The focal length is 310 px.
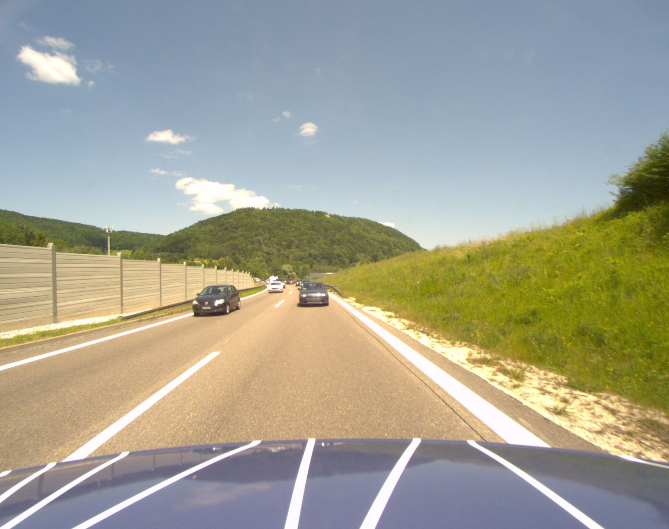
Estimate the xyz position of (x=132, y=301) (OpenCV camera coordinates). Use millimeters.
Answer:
(-10894, 2019, 15797)

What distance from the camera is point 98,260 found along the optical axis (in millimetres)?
13358

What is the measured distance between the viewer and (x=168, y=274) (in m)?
19.9

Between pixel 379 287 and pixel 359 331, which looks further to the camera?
pixel 379 287

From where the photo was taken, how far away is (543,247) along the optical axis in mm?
16803

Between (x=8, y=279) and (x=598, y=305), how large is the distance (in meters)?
16.9

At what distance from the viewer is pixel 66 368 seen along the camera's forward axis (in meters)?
5.99

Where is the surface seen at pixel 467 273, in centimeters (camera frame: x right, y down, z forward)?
(693, 55, 1706)

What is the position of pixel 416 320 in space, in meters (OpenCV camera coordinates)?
(2.87, 2.03, 11.27)

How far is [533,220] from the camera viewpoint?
26.6 meters

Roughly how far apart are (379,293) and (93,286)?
18.0 m

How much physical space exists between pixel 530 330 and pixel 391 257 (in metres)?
37.3

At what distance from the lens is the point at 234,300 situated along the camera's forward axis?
1554cm

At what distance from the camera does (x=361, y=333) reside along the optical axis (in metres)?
9.30

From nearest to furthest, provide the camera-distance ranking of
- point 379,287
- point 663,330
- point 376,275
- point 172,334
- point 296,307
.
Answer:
1. point 663,330
2. point 172,334
3. point 296,307
4. point 379,287
5. point 376,275

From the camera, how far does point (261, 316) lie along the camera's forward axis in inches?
567

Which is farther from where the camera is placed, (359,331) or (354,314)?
(354,314)

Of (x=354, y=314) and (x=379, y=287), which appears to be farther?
(x=379, y=287)

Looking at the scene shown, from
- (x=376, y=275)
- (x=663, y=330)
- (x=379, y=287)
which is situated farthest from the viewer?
(x=376, y=275)

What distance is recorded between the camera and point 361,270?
53721 millimetres

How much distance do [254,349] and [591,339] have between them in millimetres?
7102

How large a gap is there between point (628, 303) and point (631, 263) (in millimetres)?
3068

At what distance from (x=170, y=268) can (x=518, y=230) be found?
25648 millimetres
